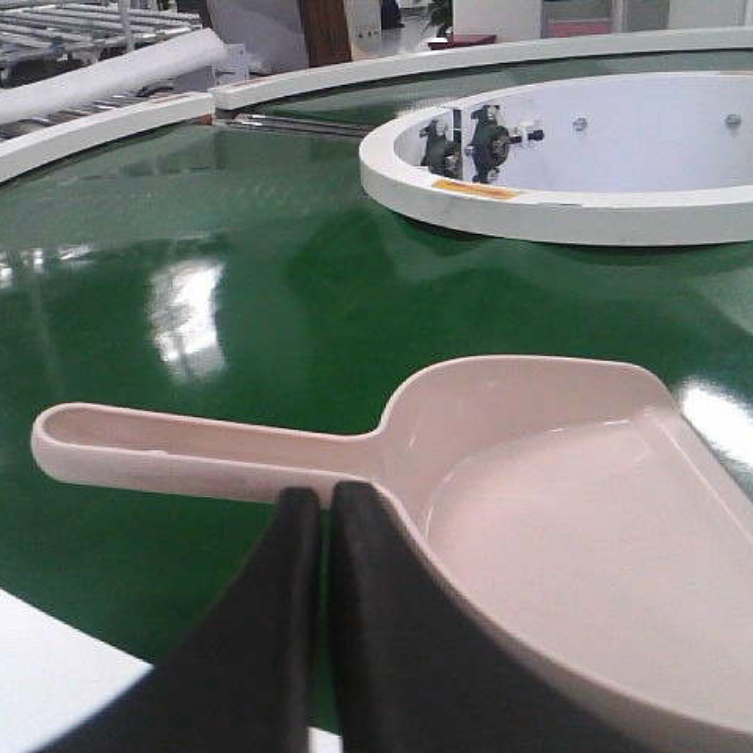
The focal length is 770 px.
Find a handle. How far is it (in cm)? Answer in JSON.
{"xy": [83, 443], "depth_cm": 27.5}
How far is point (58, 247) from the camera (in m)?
0.771
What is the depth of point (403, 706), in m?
0.064
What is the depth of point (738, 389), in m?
0.422
